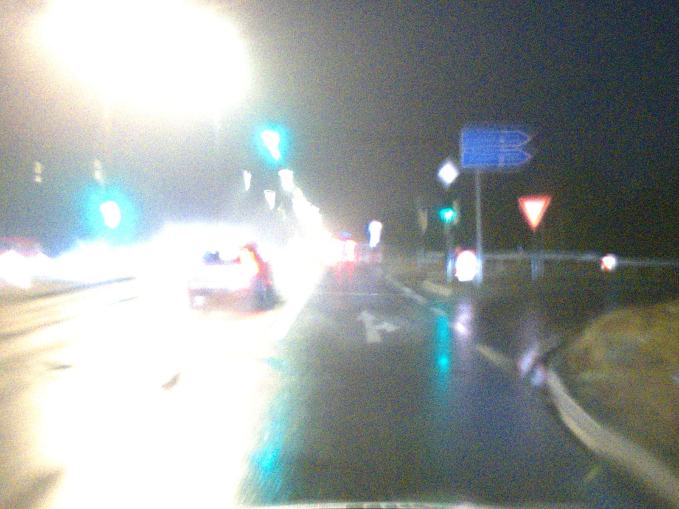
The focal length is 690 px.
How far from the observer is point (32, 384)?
724cm

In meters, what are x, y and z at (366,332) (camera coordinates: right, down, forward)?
(0.46, 1.25, 11.43)

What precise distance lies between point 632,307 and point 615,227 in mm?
20284

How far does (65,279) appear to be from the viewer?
884 inches

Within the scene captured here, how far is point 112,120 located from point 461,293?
14.5 m

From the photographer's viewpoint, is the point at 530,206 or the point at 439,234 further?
the point at 530,206

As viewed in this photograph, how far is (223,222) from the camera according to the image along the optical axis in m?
49.6

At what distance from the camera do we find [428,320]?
12.9 metres

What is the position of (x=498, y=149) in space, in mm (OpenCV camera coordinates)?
(5796, -3636, 24796)

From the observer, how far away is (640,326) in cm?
1043

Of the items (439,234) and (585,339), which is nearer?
(585,339)

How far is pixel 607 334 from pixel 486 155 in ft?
53.4

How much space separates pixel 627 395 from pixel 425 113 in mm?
19755

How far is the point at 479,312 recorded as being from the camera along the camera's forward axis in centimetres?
2301

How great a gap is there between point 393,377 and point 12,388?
4004mm

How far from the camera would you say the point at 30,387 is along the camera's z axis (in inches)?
281

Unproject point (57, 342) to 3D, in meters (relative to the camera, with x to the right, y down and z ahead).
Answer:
(-4.07, 1.21, 10.08)

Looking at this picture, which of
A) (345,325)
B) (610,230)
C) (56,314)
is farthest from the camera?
(610,230)

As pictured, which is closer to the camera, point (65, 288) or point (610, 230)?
point (65, 288)

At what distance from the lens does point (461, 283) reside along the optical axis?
23122mm

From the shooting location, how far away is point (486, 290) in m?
21.2

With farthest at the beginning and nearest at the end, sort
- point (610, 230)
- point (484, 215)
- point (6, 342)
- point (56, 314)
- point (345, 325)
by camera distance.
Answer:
point (610, 230) > point (484, 215) > point (56, 314) > point (345, 325) > point (6, 342)

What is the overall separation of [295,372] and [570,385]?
9.95ft
